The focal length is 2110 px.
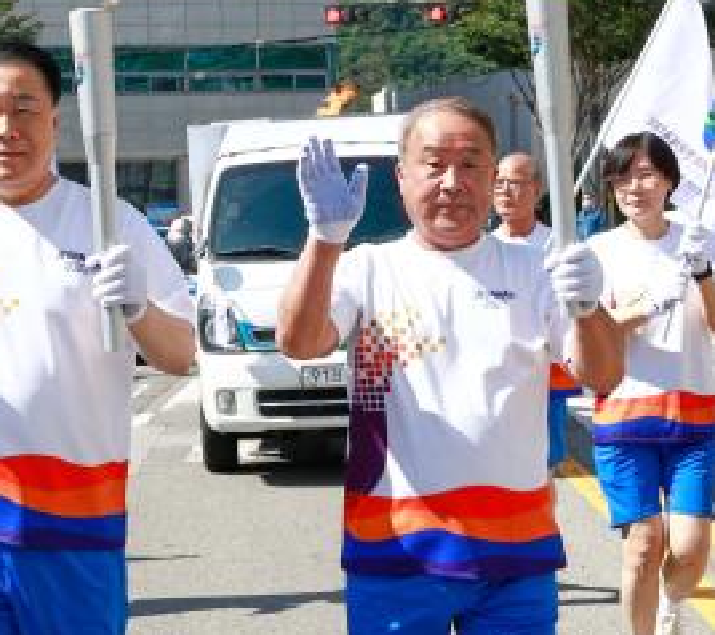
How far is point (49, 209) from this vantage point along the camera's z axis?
173 inches

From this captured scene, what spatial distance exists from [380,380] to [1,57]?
104cm

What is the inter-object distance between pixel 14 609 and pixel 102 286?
70 cm

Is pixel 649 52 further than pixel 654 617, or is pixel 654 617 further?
pixel 649 52

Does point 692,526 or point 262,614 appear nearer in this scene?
point 692,526

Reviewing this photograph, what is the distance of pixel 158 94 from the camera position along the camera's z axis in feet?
216

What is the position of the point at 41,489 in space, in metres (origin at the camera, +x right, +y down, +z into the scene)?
(-0.64, 0.35, 4.26)

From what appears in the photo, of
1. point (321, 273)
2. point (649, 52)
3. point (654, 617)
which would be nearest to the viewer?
point (321, 273)

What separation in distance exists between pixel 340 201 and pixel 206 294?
32.4 feet

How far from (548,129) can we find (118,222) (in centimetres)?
90

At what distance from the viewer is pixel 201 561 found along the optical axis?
10132 mm

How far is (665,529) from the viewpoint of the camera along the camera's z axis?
699 centimetres

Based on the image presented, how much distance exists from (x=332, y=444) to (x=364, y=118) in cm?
244

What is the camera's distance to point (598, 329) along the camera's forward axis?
4.39 metres

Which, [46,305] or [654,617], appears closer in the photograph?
[46,305]

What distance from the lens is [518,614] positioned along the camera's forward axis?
437 cm

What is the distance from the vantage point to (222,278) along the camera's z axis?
14.0m

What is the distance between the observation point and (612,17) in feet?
187

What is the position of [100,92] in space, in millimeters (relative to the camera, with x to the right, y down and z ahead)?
(-520, -456, 4247)

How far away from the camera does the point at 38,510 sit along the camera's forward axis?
13.9ft

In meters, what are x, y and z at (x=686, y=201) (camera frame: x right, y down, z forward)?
(1.19, -0.42, 7.75)

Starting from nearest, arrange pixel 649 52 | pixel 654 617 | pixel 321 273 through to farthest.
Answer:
pixel 321 273 < pixel 654 617 < pixel 649 52

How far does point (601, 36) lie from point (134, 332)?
54146 mm
